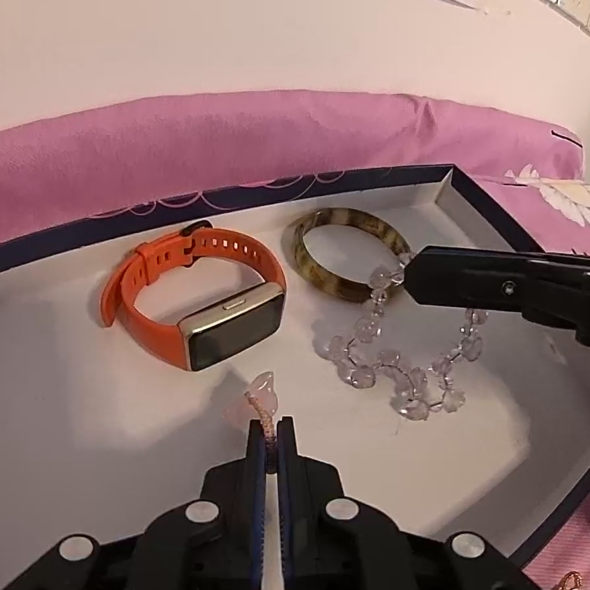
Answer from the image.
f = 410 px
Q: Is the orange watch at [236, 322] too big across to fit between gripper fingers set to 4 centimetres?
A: Yes.
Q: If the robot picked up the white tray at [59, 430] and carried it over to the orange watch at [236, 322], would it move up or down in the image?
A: Up.
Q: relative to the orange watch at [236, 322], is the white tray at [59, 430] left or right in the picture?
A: Left.
